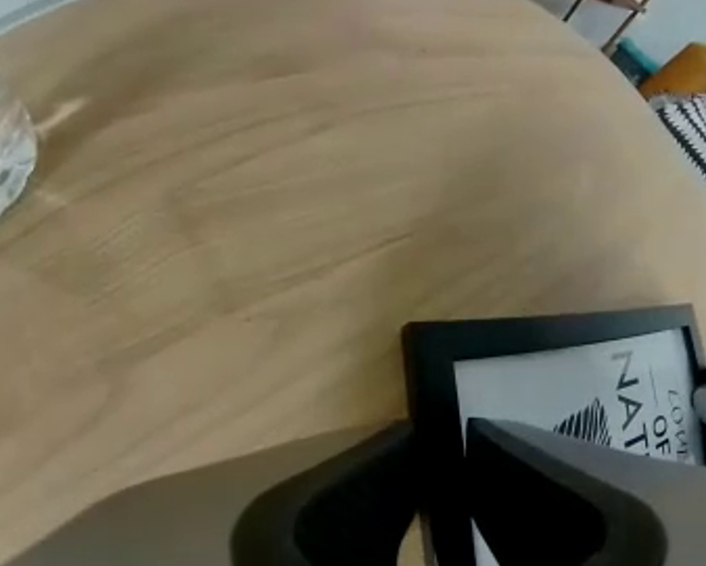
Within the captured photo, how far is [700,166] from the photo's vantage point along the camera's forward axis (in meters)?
0.523

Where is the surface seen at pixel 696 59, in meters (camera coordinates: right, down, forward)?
(0.912, -0.649, 0.420)

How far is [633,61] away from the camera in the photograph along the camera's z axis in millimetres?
802

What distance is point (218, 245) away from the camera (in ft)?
0.393

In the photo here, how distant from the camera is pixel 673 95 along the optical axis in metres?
0.529

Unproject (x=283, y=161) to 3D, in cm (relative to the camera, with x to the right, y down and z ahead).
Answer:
(-3.1, -5.1, 13.4)

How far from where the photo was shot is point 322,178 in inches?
5.27

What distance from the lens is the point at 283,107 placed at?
144mm

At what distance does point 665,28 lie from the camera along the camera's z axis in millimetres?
730

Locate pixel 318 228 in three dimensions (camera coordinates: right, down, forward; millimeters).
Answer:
(-14, -21, 127)

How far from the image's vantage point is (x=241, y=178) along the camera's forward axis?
0.129 meters

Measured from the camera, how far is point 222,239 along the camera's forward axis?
4.74 inches

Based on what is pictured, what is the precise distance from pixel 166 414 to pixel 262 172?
9.6 centimetres

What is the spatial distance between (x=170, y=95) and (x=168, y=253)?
0.277ft
